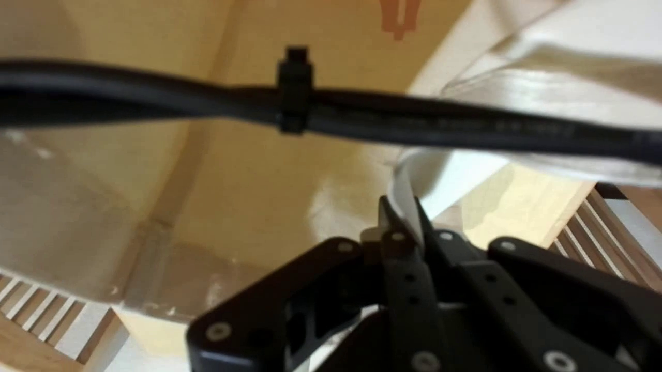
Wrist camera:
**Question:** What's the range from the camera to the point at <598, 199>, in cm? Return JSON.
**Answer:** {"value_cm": 70.5}

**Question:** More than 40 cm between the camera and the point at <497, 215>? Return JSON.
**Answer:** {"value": true}

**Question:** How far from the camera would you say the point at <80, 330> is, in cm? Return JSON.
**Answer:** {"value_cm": 86.0}

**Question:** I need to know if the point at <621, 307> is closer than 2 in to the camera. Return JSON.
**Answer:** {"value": false}

